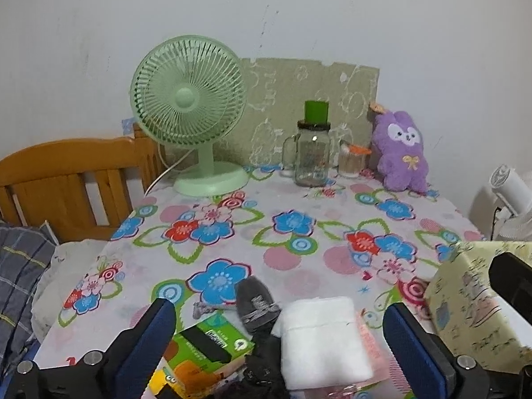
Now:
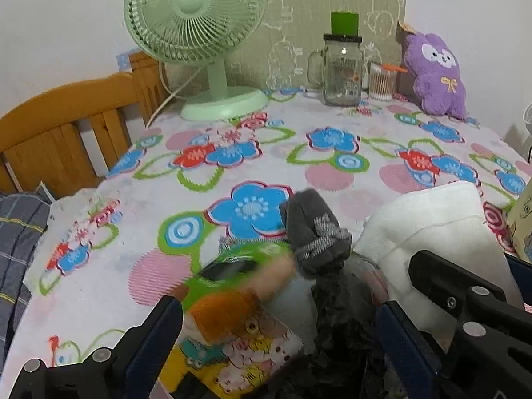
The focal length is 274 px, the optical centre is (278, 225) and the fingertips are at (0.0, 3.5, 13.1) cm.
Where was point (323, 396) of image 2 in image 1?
out of view
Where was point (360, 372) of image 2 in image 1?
[266, 395]
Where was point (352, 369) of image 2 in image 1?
[262, 393]
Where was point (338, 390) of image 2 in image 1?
out of view
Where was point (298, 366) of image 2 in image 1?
[231, 387]
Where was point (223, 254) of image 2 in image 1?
[195, 315]
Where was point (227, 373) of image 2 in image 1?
[189, 386]
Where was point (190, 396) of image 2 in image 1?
[166, 398]
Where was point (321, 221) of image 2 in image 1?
[256, 300]
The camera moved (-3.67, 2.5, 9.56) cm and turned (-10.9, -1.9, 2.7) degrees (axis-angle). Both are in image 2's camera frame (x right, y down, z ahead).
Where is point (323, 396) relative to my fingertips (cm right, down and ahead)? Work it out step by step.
Same point in image 1: out of view, so can't triangulate
Estimated depth ≈ 11.1 cm
Right of the camera ≈ 2.2 cm
Down from the camera ≈ 8.1 cm
From the fingertips = (right, down, depth) − fingertips = (2.2, 8.1, 11.1) − (0.0, 3.5, 13.1) = (2.2, 4.6, -2.0) cm
Between the fingers? no
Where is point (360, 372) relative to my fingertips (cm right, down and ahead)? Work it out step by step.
Same point in image 1: (266, 395)
Lens distortion: too large to triangulate
Estimated depth ≈ 11.5 cm
Right of the camera ≈ 4.0 cm
Down from the camera ≈ 7.1 cm
From the fingertips = (right, down, depth) − fingertips = (4.0, 7.1, 11.5) − (0.0, 3.5, 13.1) = (4.0, 3.6, -1.6) cm
Between the fingers? no
